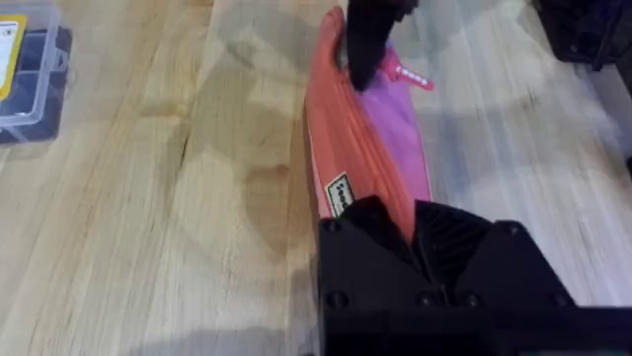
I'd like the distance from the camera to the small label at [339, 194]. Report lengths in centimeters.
21.4
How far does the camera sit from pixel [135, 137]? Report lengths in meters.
0.311
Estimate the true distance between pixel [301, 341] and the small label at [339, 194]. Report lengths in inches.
4.4
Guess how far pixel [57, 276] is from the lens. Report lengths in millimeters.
255
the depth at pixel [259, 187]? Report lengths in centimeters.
30.0
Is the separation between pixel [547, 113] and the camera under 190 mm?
no
